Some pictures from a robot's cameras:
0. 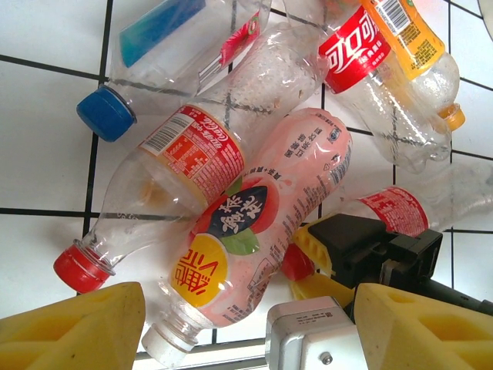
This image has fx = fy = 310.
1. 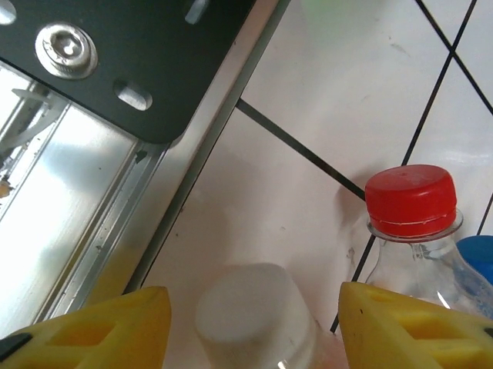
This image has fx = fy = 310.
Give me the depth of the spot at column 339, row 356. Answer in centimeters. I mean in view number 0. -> Looking through the camera, the spot at column 339, row 356 is about 14.8 centimetres away.
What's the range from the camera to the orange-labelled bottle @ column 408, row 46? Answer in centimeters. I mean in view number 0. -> The distance between the lens and the orange-labelled bottle @ column 408, row 46 is 28.0 centimetres.
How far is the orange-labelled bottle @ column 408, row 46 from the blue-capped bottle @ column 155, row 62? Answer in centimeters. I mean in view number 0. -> The distance from the orange-labelled bottle @ column 408, row 46 to the blue-capped bottle @ column 155, row 62 is 22.9 centimetres.
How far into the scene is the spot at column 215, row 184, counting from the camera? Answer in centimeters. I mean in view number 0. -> The spot at column 215, row 184 sits 19.3 centimetres from the camera.
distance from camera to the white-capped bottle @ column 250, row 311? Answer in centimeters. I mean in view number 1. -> The white-capped bottle @ column 250, row 311 sits 11.3 centimetres from the camera.
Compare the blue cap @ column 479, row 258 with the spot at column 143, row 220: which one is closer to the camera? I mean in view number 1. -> Comparing the blue cap @ column 479, row 258 and the spot at column 143, row 220, the smaller distance from the camera belongs to the spot at column 143, row 220.
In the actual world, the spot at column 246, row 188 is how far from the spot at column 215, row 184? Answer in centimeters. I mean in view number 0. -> A string stretched from the spot at column 246, row 188 to the spot at column 215, row 184 would measure 2.9 centimetres.
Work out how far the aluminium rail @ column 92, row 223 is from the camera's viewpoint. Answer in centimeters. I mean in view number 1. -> The aluminium rail @ column 92, row 223 sits 9.2 centimetres from the camera.
